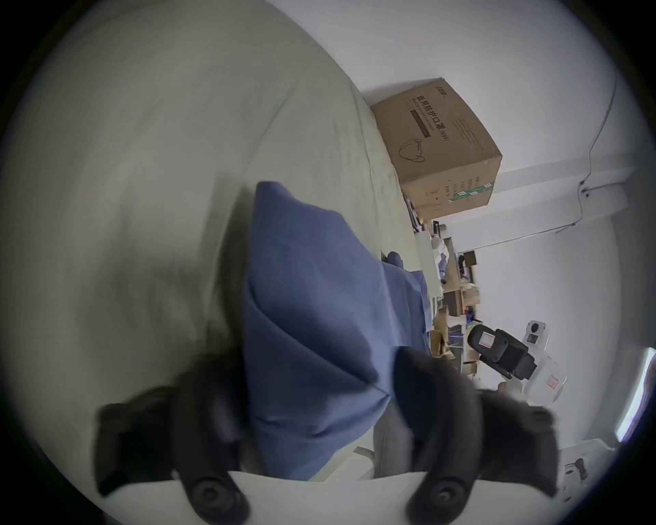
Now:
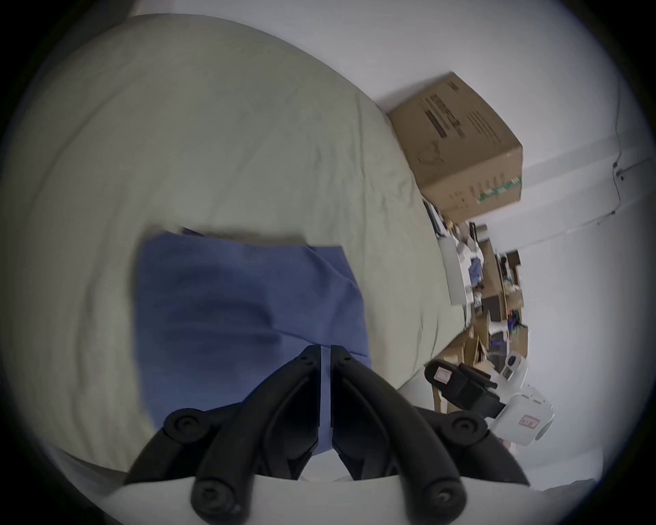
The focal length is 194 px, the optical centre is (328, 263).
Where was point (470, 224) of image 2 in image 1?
[434, 222]
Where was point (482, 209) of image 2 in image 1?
[453, 208]
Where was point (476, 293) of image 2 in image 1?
[441, 287]
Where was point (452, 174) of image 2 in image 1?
[433, 172]
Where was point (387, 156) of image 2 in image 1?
[378, 147]
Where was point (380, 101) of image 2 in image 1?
[366, 94]
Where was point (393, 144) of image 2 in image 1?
[379, 137]
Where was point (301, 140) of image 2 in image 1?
[322, 108]
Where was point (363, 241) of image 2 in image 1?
[377, 223]
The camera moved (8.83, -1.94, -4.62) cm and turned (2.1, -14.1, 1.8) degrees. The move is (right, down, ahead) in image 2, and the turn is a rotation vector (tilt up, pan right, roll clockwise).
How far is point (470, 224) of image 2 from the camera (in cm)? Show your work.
In image 1: (434, 222)
Lens distortion: too large to triangulate
Depth by eye: about 131.0 cm
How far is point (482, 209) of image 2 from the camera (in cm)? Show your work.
In image 1: (453, 208)
Lens distortion: too large to triangulate
Depth by eye: about 81.6 cm
